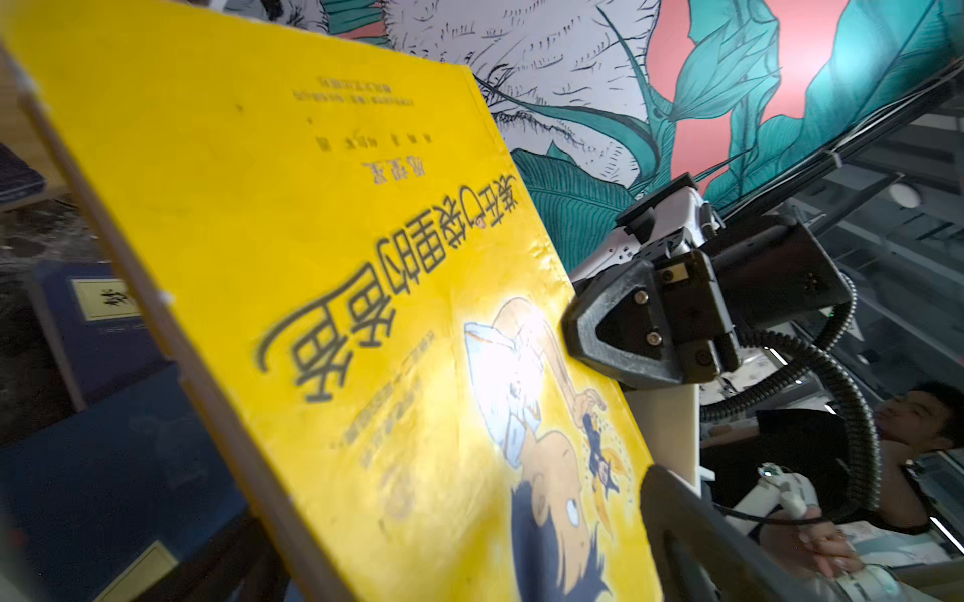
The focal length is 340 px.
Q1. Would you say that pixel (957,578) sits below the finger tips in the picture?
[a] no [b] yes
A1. b

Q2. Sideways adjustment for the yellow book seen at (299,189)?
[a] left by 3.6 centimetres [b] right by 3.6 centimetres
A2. a

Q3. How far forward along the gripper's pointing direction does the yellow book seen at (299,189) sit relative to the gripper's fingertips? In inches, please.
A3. 0.5 inches

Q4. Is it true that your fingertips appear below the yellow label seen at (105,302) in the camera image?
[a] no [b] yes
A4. b

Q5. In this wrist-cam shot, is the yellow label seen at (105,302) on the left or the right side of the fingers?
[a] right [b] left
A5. b

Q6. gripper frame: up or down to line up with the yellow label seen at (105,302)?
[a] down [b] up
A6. a

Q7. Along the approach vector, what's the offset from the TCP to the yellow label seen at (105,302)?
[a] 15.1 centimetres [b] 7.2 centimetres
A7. a

